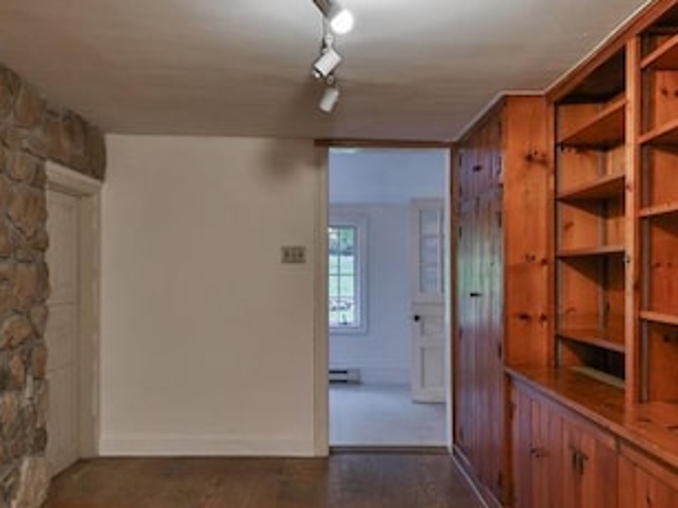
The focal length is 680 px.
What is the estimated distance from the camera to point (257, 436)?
460cm

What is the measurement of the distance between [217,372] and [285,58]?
2425 millimetres

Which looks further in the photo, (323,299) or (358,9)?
(323,299)

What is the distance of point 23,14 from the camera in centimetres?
250

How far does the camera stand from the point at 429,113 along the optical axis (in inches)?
155

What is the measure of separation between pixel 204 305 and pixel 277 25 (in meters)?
2.52

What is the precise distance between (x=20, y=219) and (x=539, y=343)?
8.74 ft

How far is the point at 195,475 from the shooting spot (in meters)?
4.13

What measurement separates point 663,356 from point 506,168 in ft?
4.54

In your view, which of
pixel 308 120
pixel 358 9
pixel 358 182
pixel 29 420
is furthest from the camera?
pixel 358 182

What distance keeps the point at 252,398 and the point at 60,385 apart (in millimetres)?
1240

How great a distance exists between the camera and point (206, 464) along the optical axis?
14.4 ft

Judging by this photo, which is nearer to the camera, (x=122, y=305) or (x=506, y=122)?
(x=506, y=122)

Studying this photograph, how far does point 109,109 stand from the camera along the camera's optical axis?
3962 mm

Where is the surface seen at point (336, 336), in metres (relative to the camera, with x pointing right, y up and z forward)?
(-0.03, -0.98, 7.97)

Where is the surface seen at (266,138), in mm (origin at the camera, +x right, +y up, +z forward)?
(-502, 787, 4659)

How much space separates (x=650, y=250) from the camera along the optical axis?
95.2 inches

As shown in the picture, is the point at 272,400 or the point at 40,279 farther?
the point at 272,400

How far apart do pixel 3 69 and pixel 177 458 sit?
2.65 m

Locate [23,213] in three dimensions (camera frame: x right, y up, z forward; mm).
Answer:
(-1587, 202, 3390)

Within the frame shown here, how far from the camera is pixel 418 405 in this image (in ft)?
21.6

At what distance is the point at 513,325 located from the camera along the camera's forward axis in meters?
3.43

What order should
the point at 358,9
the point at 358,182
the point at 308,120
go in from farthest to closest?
1. the point at 358,182
2. the point at 308,120
3. the point at 358,9
